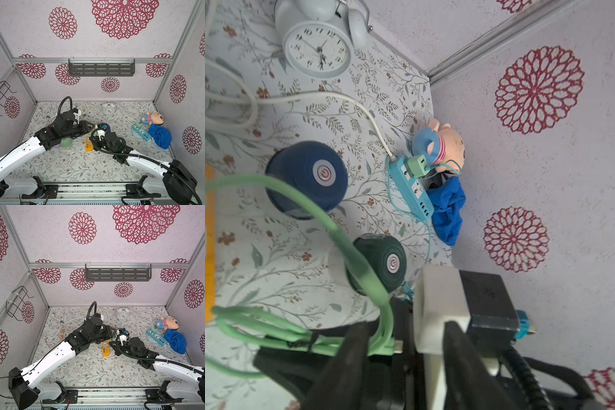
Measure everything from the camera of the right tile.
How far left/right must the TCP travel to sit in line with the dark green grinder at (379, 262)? I'd say 0.043 m left.
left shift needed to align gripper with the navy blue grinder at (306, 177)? yes
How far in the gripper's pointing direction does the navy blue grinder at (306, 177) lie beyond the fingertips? Around 0.171 m forward.
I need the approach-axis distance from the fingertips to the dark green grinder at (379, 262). Still 0.184 m.
